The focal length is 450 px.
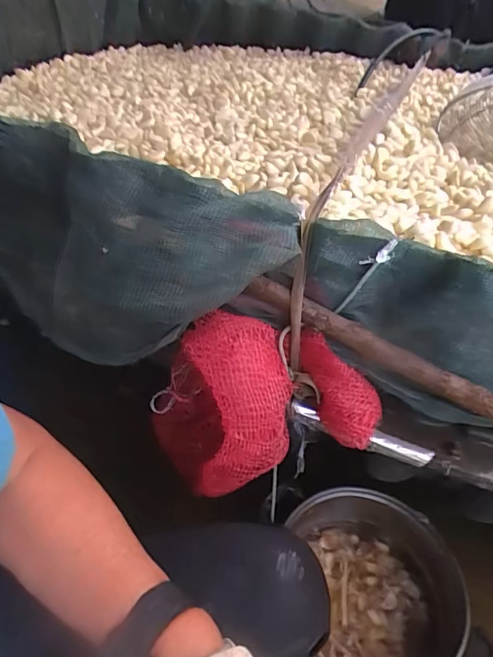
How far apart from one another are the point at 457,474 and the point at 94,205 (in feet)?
1.516

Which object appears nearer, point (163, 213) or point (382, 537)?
point (163, 213)

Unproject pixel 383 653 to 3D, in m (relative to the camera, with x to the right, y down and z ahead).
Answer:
(0.205, 0.487, 0.674)

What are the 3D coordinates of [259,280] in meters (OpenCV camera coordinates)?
(0.013, -0.049, 0.458)

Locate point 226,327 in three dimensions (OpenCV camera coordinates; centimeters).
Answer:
(-1.9, -0.1, 43.2)

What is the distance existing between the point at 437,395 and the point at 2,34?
1217 mm

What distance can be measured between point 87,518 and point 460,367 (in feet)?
1.150

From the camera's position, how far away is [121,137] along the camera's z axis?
79.4 cm

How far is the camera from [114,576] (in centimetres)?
29.0

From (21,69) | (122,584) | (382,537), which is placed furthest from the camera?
(21,69)

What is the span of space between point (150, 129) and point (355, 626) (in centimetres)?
88.6

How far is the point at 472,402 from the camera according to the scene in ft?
1.377

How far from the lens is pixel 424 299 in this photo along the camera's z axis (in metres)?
0.422

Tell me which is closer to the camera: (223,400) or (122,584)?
(122,584)

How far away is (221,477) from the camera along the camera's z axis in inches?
17.52

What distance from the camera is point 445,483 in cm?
62.7

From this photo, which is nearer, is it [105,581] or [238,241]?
[105,581]

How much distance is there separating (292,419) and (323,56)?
4.137 feet

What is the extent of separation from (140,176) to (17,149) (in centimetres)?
15.7

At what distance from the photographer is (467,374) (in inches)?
17.01

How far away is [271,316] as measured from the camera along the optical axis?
1.545ft

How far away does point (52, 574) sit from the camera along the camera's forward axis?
293 mm

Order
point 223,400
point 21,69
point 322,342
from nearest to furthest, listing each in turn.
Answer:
1. point 223,400
2. point 322,342
3. point 21,69
